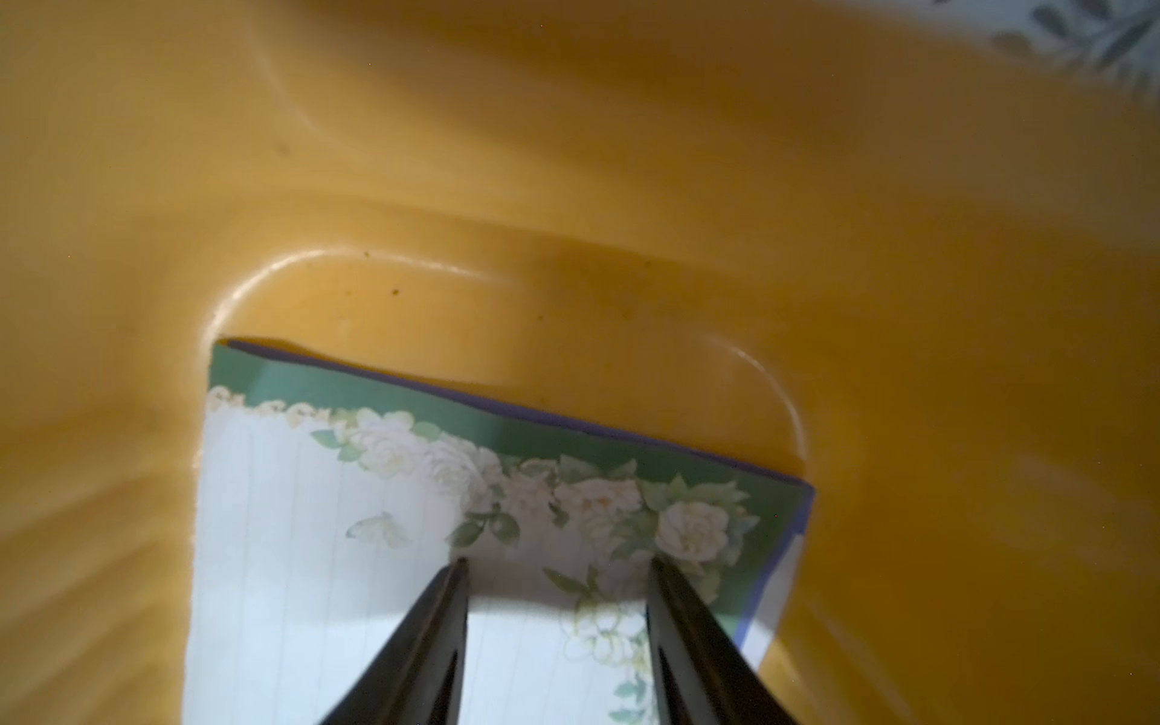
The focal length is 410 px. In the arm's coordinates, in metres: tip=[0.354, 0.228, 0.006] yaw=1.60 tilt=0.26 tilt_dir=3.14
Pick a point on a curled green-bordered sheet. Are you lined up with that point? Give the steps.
Curled green-bordered sheet: pixel (368, 476)
Where the gripper would land: (566, 588)
Offset right in the picture ≈ -0.040 m
Offset up in the picture ≈ 0.029 m
Picture right, in the arm's axes = (cos(yaw), sin(yaw)) = (cos(1.60), sin(1.60)) = (-0.029, 1.000)
Picture up, in the arm's axes = (-sin(yaw), cos(yaw)) = (-1.000, -0.029)
Move = offset right × picture right + offset up × picture up = -0.040 × (-0.029, 1.000) + 0.029 × (-1.000, -0.029) = (-0.028, -0.041) m
Target = tip + move = (0.354, 0.228) + (-0.028, -0.041) = (0.326, 0.187) m
Length of the move = √((-0.028)² + (-0.041)²) = 0.050 m
Lined up (within 0.02 m)? 0.050 ≥ 0.02, so no
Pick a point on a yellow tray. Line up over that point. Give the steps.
Yellow tray: pixel (702, 295)
Where the gripper would land: (566, 588)
Offset right in the picture ≈ 0.027 m
Offset up in the picture ≈ 0.064 m
Picture right, in the arm's axes = (cos(yaw), sin(yaw)) = (cos(1.60), sin(1.60)) = (-0.029, 1.000)
Picture up, in the arm's axes = (-sin(yaw), cos(yaw)) = (-1.000, -0.029)
Move = offset right × picture right + offset up × picture up = 0.027 × (-0.029, 1.000) + 0.064 × (-1.000, -0.029) = (-0.065, 0.025) m
Target = tip + move = (0.354, 0.228) + (-0.065, 0.025) = (0.289, 0.253) m
Length of the move = √((-0.065)² + 0.025²) = 0.070 m
Lined up before moving (within 0.02 m)? 0.070 ≥ 0.02, so no
